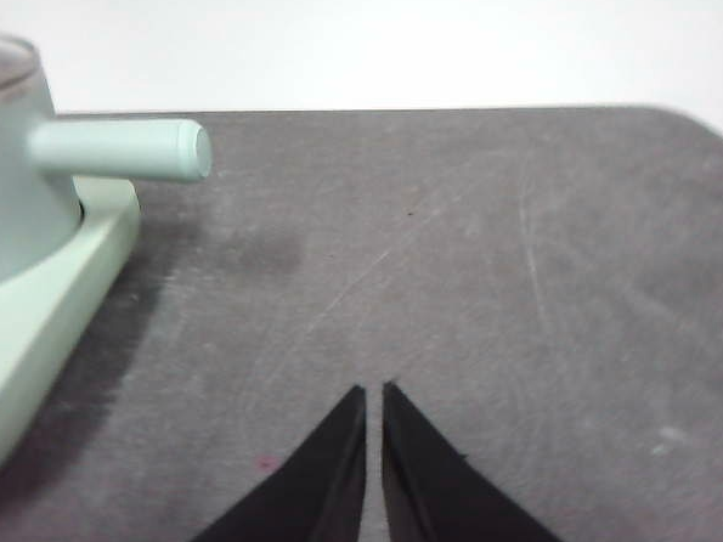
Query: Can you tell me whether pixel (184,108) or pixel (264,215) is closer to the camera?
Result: Should be pixel (264,215).
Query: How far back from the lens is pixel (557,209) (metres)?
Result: About 0.462 m from the camera.
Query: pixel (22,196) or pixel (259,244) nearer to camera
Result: That's pixel (22,196).
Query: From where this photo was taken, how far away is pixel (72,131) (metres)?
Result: That's 0.280 m.
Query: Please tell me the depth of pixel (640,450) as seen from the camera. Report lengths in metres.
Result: Its depth is about 0.257 m.
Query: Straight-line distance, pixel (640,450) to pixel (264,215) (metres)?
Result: Just about 0.322 m.
